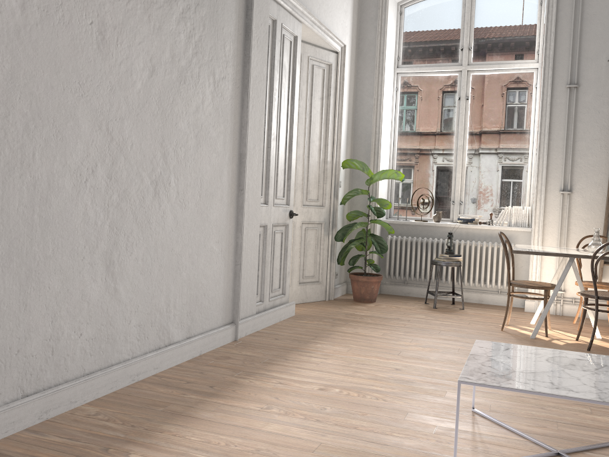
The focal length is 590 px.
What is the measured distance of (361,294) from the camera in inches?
265

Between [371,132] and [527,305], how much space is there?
2719mm

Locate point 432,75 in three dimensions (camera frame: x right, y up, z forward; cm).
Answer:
(163, 194, 748)

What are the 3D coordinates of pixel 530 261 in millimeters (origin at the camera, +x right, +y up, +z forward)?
(2537, -371, 6635)

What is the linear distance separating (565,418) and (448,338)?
187 cm

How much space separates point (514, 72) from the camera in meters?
7.12

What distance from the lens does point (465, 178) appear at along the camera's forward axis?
7.37 m

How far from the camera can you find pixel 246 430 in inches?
111

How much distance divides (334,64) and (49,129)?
4351 millimetres

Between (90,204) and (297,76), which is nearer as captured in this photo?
(90,204)

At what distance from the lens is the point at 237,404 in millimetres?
3182

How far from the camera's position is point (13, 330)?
8.72 ft

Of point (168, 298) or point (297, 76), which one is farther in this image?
point (297, 76)

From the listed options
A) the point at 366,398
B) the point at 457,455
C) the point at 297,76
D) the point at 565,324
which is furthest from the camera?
the point at 565,324

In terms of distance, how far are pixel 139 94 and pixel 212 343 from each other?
1857 mm

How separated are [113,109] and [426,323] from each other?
3678 millimetres

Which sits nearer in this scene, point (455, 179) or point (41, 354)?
point (41, 354)

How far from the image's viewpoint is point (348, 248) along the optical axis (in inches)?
267

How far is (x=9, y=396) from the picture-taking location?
2.66m

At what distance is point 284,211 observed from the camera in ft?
18.1

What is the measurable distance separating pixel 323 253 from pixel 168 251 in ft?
10.2

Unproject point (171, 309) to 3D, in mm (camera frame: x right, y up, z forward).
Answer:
(-859, -523, 3825)

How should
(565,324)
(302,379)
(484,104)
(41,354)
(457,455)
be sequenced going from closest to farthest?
(457,455) → (41,354) → (302,379) → (565,324) → (484,104)
